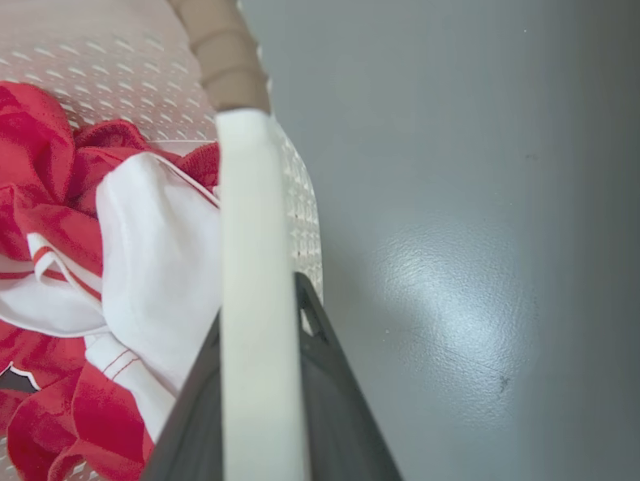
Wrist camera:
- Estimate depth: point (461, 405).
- Measured from the camera, point (461, 405) is 0.198m away.
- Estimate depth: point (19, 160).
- Measured from the camera, point (19, 160) is 0.141m away.
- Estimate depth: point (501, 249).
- Measured from the camera, point (501, 249) is 0.201m away.
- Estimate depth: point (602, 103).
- Measured from the camera, point (602, 103) is 0.201m away.
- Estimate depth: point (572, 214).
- Measured from the camera, point (572, 214) is 0.199m away.
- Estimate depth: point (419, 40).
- Measured from the camera, point (419, 40) is 0.217m away.
